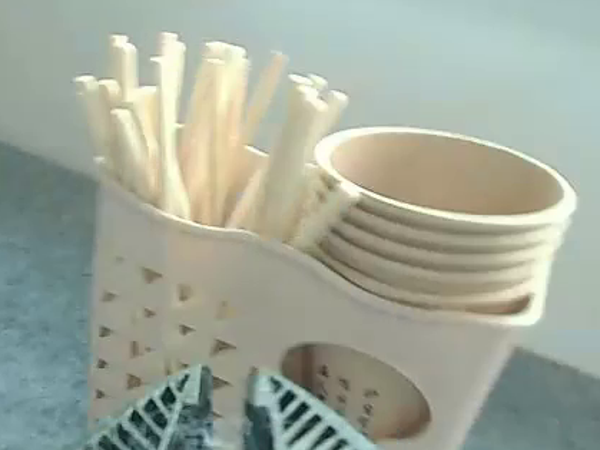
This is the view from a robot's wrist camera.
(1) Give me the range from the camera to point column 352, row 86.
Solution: about 453 millimeters
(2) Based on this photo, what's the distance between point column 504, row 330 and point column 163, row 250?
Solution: about 104 millimeters
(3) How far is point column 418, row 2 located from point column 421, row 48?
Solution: about 27 millimeters
